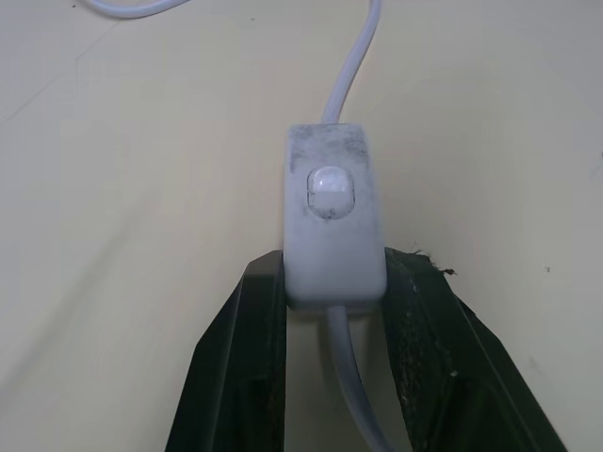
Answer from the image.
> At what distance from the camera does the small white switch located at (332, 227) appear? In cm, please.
around 8.7 cm
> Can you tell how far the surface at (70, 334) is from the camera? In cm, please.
around 11.5 cm
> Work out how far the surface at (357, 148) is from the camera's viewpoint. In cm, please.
around 9.9 cm
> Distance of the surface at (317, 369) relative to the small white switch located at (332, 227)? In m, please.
around 0.037 m
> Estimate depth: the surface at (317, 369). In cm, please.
around 9.4 cm
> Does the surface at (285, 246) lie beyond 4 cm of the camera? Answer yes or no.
yes
